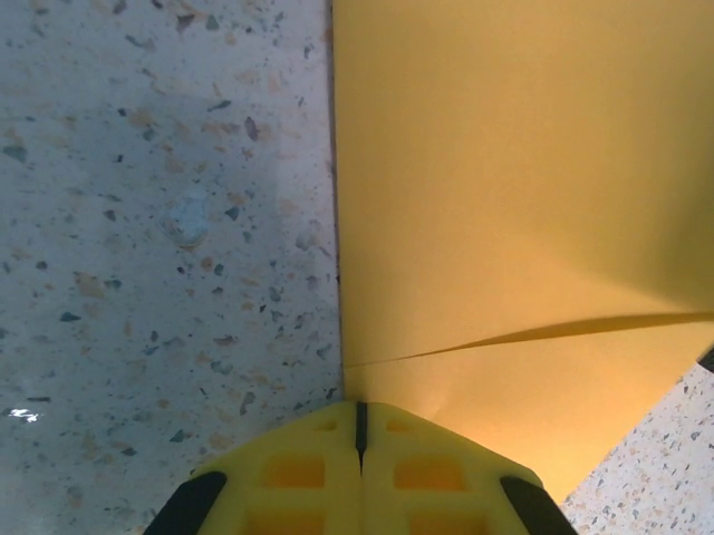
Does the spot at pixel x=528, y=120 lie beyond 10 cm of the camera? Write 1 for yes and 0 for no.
0
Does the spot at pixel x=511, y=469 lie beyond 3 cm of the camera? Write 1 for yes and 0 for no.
1
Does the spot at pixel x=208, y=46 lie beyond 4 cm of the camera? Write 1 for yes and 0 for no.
1
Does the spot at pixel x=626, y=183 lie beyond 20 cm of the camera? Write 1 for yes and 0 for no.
0
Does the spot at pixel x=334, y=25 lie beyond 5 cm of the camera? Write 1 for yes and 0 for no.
1
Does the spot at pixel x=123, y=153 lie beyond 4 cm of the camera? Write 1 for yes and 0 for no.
1
